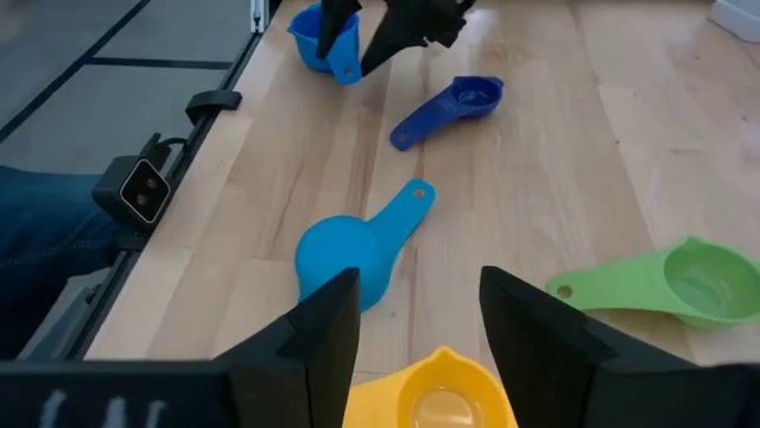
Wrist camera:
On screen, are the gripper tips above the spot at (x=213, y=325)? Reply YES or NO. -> YES.
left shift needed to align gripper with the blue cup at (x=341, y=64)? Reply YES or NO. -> YES.
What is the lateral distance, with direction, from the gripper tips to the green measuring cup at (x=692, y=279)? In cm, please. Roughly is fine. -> Should be 21 cm to the right.
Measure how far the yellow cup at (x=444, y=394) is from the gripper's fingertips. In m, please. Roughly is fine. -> Around 0.16 m to the yellow cup at (x=444, y=394).
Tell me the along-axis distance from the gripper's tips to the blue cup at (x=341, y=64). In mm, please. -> Around 335 mm to go.
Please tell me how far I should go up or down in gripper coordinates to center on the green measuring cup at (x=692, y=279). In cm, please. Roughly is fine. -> Move 8 cm down.
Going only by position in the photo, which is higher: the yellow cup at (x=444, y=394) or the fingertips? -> In the photo, the fingertips appear higher than the yellow cup at (x=444, y=394).
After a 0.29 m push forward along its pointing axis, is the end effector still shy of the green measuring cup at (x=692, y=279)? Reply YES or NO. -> NO.
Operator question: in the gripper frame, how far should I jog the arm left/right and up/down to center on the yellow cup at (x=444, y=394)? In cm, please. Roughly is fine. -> You'd move 3 cm to the right and 13 cm down.
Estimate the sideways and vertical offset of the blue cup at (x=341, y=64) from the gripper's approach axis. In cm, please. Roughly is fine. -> To center the blue cup at (x=341, y=64) on the tool axis, the gripper moves 5 cm to the left and 6 cm up.
